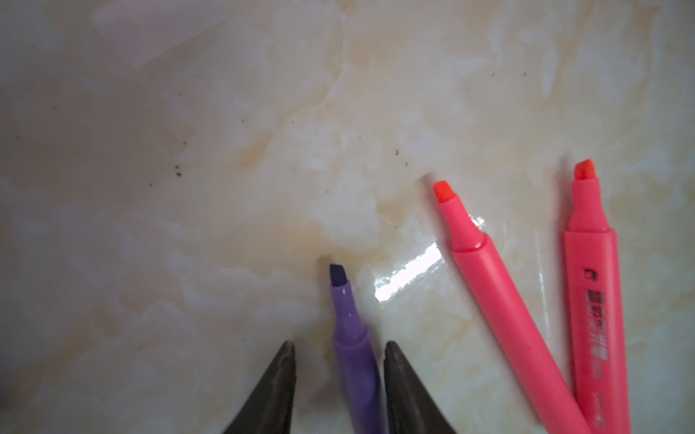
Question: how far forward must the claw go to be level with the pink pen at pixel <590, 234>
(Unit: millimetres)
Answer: 20 millimetres.

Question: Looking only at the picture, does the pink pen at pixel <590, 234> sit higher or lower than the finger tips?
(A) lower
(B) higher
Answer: (B) higher

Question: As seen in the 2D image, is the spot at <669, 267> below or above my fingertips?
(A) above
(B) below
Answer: (A) above

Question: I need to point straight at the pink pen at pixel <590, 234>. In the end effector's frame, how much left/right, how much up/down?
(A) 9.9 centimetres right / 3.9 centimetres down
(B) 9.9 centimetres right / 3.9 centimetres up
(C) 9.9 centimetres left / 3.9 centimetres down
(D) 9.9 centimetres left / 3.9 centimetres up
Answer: (B) 9.9 centimetres right / 3.9 centimetres up

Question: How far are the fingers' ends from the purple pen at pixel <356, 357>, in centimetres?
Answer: 1.0 centimetres.

